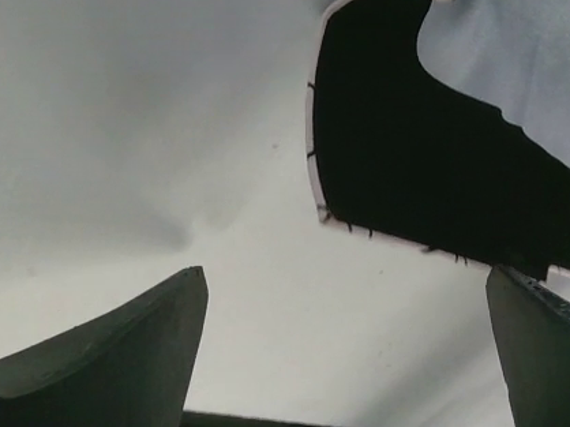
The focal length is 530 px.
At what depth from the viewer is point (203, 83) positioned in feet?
0.423

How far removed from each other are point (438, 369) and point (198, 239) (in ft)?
0.688

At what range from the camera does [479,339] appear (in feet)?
1.009

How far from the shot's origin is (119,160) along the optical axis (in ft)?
0.444

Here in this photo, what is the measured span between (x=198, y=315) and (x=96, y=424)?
58 millimetres

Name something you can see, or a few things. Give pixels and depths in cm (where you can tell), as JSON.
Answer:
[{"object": "cloth", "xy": [550, 40], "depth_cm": 15.9}, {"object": "open case", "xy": [439, 169]}]

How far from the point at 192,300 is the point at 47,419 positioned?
68mm

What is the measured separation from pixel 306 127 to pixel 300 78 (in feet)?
0.045

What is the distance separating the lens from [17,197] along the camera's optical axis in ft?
0.435

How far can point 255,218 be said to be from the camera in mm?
167

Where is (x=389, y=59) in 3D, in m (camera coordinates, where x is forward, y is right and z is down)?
(0.140, 0.028, -0.041)

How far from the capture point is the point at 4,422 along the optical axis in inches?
2.77

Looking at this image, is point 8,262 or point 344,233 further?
point 344,233

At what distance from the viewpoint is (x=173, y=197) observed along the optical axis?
0.491ft

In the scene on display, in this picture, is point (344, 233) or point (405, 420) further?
point (405, 420)

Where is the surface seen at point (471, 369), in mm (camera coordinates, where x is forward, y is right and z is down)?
(338, 122, 102)

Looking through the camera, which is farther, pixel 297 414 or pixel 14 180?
pixel 297 414

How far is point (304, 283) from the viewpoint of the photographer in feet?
0.657
